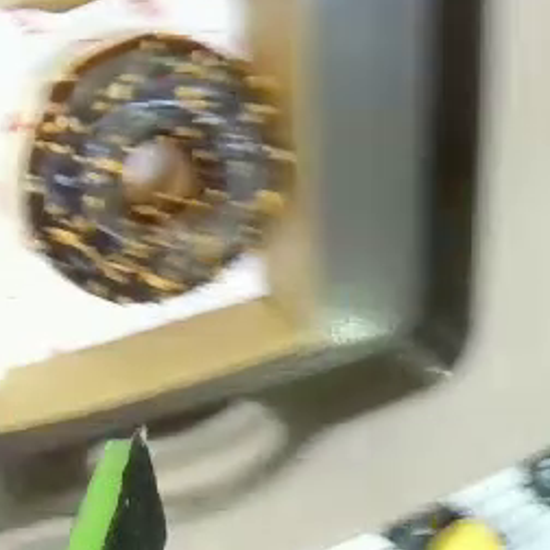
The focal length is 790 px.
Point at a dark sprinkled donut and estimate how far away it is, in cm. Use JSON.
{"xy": [151, 243], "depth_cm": 25.7}
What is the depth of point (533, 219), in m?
0.425
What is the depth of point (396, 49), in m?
0.338
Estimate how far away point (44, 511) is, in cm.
28.2
